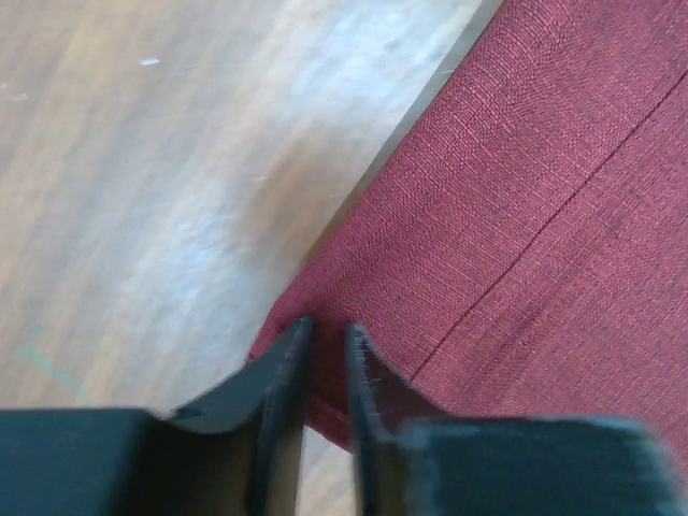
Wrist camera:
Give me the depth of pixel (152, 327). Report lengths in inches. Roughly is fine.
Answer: About 6 inches.
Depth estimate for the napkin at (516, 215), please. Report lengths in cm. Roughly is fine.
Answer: That's 14 centimeters.
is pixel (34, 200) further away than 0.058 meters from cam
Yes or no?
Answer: yes
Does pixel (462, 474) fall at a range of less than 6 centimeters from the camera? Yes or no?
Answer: yes
